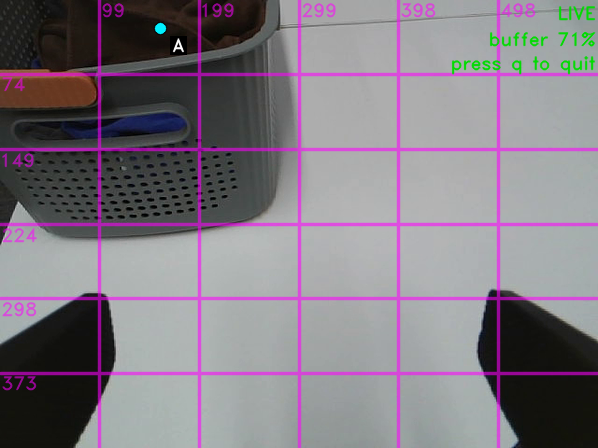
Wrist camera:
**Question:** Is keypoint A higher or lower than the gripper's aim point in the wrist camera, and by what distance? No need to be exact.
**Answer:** Up by 72 mm

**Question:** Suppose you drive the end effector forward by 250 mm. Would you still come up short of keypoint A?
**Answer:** Yep

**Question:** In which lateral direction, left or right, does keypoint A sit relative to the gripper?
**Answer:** Left

